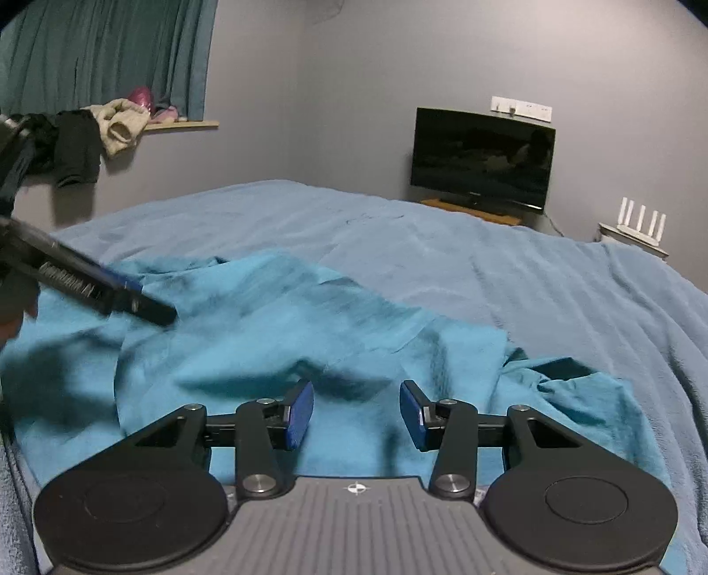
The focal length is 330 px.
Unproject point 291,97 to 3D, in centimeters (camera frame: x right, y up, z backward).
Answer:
(-46.8, 174.6, -224.1)

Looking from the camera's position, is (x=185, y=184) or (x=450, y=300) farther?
(x=185, y=184)

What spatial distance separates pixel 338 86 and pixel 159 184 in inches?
57.48

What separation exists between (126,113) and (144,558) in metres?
2.127

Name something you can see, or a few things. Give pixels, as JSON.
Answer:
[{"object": "bed", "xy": [443, 248]}]

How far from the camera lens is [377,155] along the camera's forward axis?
81.06 inches

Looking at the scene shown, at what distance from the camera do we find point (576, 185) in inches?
55.62

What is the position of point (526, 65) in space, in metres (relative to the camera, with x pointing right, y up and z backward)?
(1.056, 1.468, -1.329)

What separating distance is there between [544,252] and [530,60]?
167.8 cm

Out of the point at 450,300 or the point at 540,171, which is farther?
the point at 540,171

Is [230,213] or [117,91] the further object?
[117,91]

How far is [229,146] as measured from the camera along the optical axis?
201.0 centimetres

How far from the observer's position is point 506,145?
1.478 meters

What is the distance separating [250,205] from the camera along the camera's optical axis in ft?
2.628

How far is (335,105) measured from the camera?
210.6 cm

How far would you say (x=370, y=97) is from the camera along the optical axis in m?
1.948

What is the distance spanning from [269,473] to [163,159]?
7.235ft

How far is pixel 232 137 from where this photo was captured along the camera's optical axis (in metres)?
2.004
